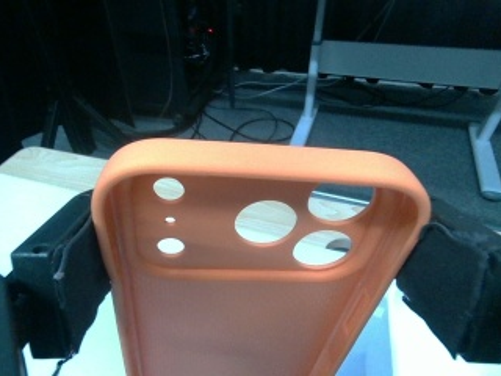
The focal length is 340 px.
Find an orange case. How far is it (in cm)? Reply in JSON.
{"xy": [230, 310], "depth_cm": 9.8}
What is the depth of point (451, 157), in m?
1.463
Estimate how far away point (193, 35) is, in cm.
174.0
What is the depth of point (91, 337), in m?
0.313
